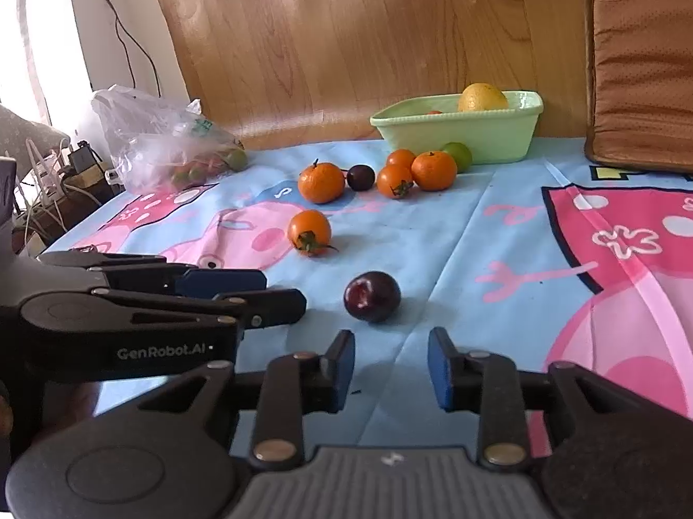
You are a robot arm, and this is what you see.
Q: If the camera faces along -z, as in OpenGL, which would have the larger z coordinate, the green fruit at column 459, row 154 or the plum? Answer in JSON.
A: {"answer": "the plum"}
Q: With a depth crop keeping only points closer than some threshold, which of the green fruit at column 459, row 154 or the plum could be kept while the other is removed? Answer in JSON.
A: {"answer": "the plum"}
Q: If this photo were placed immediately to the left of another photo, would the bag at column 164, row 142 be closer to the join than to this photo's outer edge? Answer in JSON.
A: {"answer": "no"}
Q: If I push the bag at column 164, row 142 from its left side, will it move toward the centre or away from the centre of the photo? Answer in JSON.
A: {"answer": "toward the centre"}
